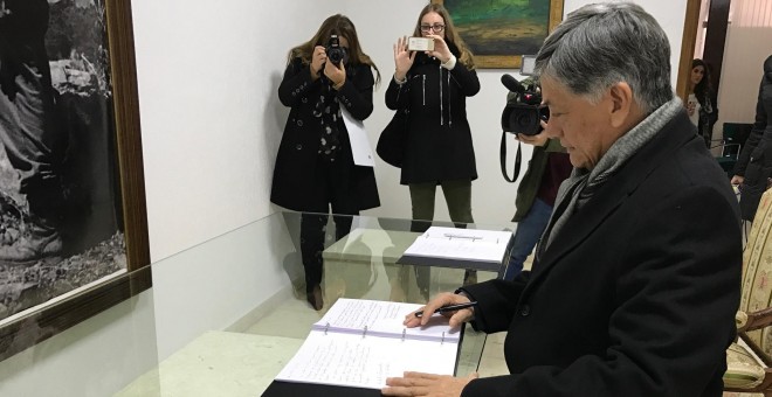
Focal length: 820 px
Prompt: Is the woman holding camera @ (324, 140) in excess of 600 centimeters from the lens?
Options: Yes | No
Response: No

Prompt: Depth ordering question: pixel (103, 119) in front of the black coat @ (304, 146) relative to the camera?
Options: No | Yes
Response: Yes

Prompt: I'm checking: pixel (488, 109) further than 700 centimeters from the camera?
Options: No | Yes
Response: No

Prompt: How far are the black coat @ (304, 146) and the woman holding camera @ (324, 140) from each other?
Options: 24 centimeters | 7 centimeters | 13 centimeters | 44 centimeters
Response: 13 centimeters

Prompt: How far into the scene is pixel (74, 236), counting from the camera?
Options: 908 centimeters | 297 centimeters | 520 centimeters | 1588 centimeters
Response: 297 centimeters

Prompt: From the camera, how far is pixel (56, 53)?
Options: 413 centimeters | 282 centimeters
Response: 282 centimeters

